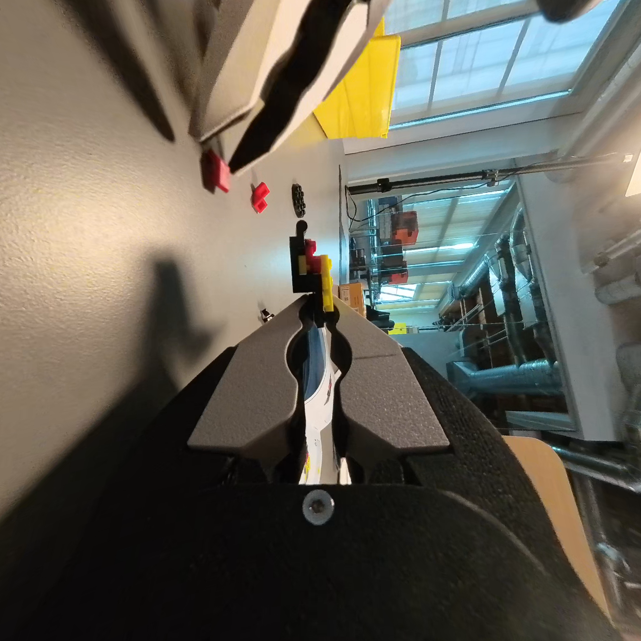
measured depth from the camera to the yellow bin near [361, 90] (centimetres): 29.8
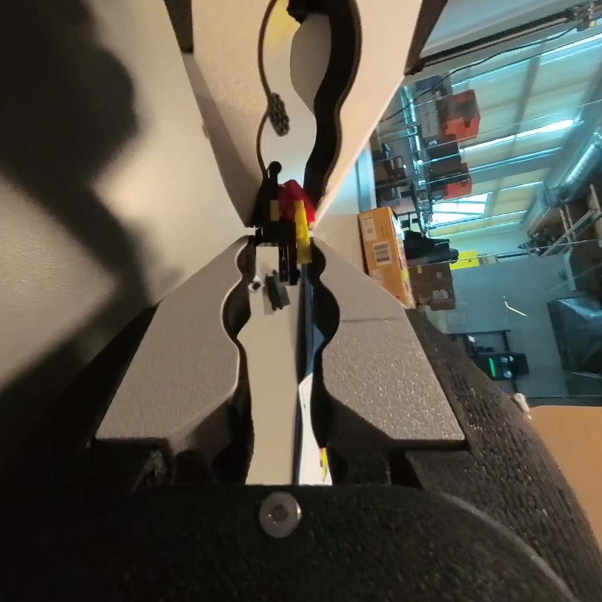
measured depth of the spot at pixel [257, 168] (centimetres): 11.3
